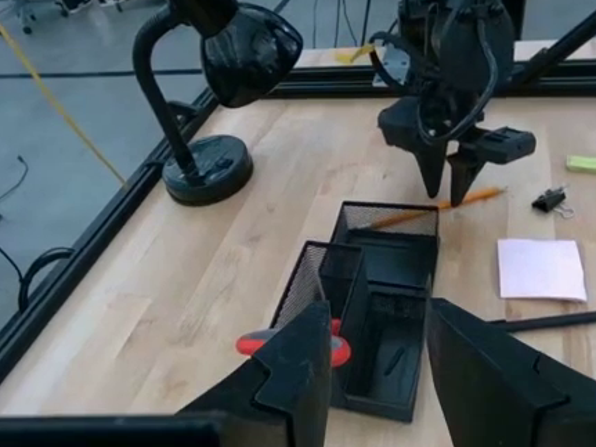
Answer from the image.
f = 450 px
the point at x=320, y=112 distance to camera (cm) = 72.0
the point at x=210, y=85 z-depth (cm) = 54.6
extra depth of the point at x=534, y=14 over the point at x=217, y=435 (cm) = 252.0
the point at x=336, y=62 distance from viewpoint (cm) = 81.6
